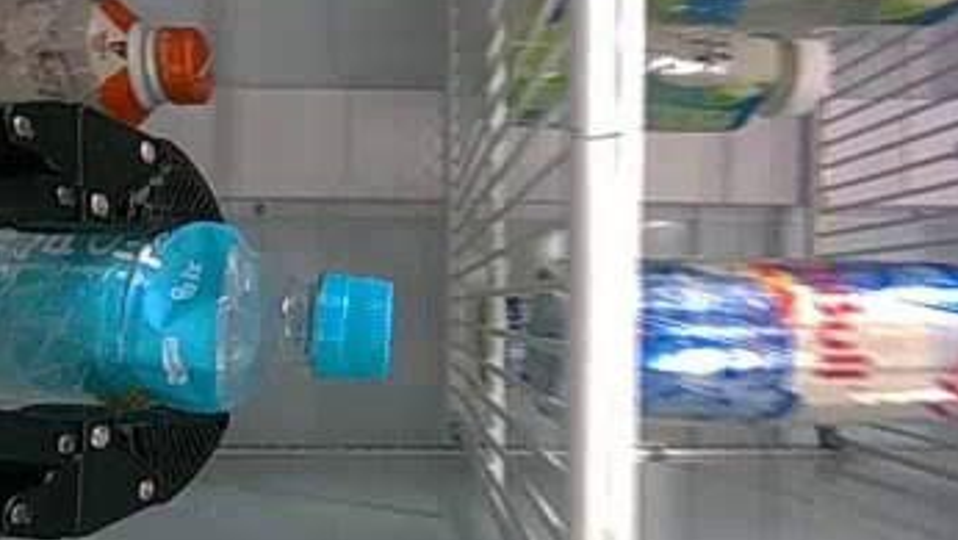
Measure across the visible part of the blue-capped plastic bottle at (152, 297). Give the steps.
Actual span ≈ 4.5 cm
Edges: (152, 236), (152, 402)
Apparent span = 402 - 236 = 166 px
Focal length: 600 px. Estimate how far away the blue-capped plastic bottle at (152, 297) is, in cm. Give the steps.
Depth = focal length · actual span / apparent span = 600 · 4.5 / 166 = 16.3 cm
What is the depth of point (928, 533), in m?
0.283
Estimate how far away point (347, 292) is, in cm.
18.0
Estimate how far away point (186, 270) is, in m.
0.163
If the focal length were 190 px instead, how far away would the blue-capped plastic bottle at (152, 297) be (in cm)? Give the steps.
Depth = focal length · actual span / apparent span = 190 · 4.5 / 166 = 5.2 cm
